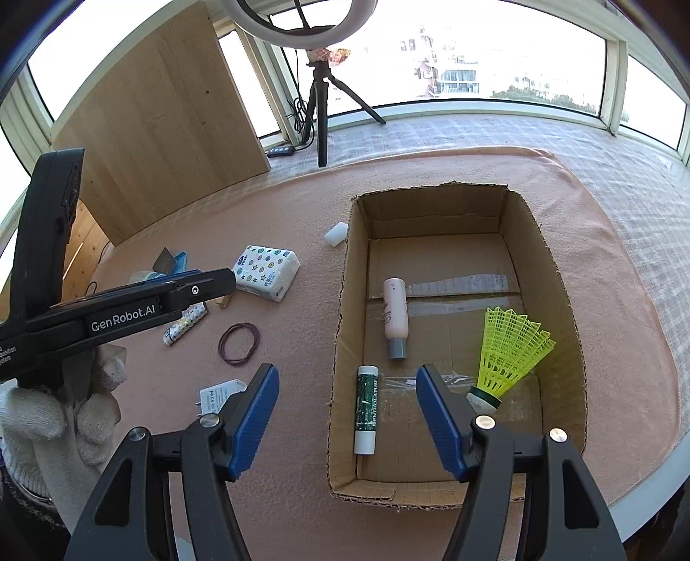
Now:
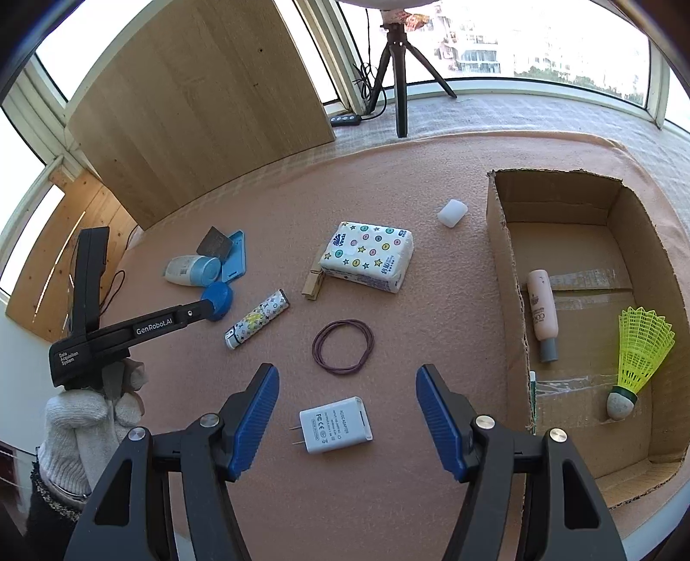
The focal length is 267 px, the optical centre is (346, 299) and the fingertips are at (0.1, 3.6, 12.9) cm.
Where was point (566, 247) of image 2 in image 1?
[442, 256]
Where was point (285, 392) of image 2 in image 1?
[198, 378]
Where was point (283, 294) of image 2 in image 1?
[204, 303]
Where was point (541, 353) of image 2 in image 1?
[390, 351]
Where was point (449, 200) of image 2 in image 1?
[338, 223]
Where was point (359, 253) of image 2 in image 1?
[252, 270]
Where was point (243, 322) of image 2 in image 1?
[176, 324]
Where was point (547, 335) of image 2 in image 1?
[393, 335]
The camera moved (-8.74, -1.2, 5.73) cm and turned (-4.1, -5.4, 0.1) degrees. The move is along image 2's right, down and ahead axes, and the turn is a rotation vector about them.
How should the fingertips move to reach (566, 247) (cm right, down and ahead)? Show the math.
Same point in image 1: (442, 256)
Lens distortion: too large to triangulate
Depth by eye: about 18.4 cm
Right of the camera: about 20.7 cm
Down from the camera: about -4.9 cm
From the fingertips = (right, down, depth) - fingertips = (20.7, -4.9, 18.4) - (0.1, 3.6, 12.9) = (20.6, -8.5, 5.5) cm
If I closed now, would that point be between the fingertips? no
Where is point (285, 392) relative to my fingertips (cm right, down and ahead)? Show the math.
Same point in image 1: (198, 378)
Lens distortion: too large to triangulate
Depth by eye: about 22.1 cm
Right of the camera: about -5.3 cm
Down from the camera: about 8.2 cm
From the fingertips = (right, down, depth) - fingertips = (-5.3, 8.2, 22.1) - (0.1, 3.6, 12.9) = (-5.4, 4.6, 9.2) cm
If I closed now, would that point be between the fingertips? no
